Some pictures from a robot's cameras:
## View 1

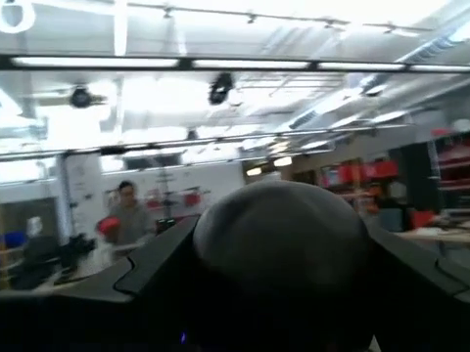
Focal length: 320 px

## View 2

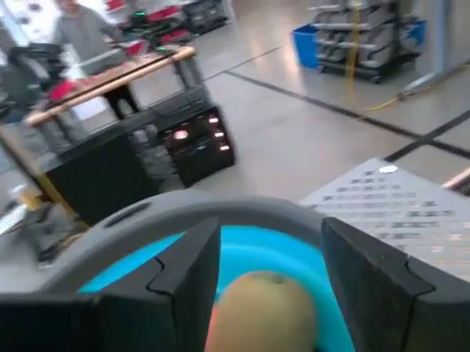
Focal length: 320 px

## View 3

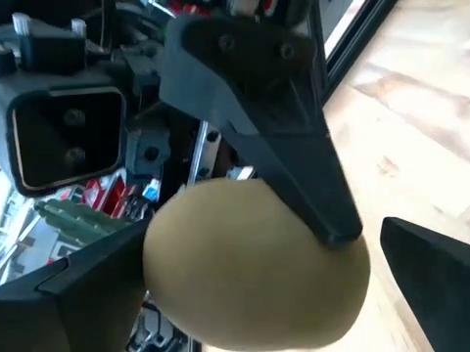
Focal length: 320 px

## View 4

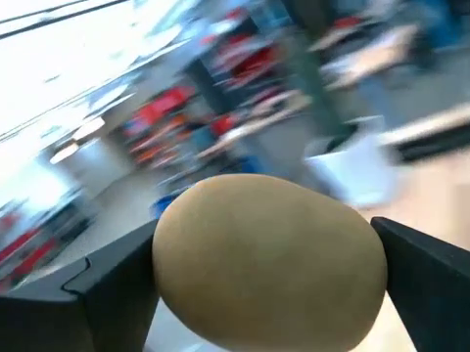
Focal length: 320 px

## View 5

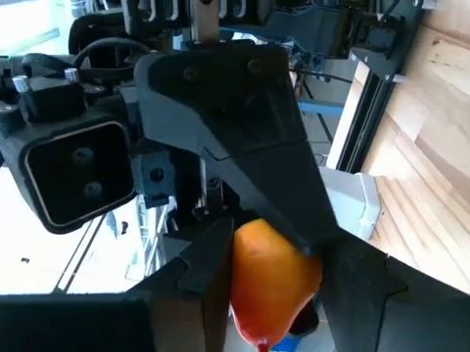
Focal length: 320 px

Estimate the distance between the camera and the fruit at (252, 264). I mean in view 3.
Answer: Approximately 0.08 m.
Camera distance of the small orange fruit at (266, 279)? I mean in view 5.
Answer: It's about 0.08 m away.
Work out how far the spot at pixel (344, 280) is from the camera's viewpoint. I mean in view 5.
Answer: About 0.08 m.
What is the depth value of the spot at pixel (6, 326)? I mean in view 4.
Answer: About 0.04 m.
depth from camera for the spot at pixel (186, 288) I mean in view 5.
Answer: 0.06 m.
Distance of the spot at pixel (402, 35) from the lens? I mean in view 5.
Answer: Roughly 0.47 m from the viewpoint.
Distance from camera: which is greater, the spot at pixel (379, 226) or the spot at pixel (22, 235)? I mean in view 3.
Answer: It would be the spot at pixel (22, 235).
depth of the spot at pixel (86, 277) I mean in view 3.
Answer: Around 0.07 m.
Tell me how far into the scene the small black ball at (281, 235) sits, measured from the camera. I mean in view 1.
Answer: Close to 0.08 m.
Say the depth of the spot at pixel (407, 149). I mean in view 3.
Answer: Roughly 0.35 m.
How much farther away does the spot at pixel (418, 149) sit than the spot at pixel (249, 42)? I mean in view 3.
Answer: By about 0.23 m.
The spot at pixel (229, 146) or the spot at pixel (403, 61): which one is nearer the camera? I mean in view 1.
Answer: the spot at pixel (403, 61)
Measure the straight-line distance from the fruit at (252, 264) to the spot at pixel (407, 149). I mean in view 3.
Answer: My estimate is 0.33 m.
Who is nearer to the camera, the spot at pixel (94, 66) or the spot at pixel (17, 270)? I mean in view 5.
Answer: The spot at pixel (94, 66) is closer to the camera.
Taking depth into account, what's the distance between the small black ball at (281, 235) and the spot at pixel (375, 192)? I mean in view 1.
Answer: Roughly 3.02 m in a straight line.
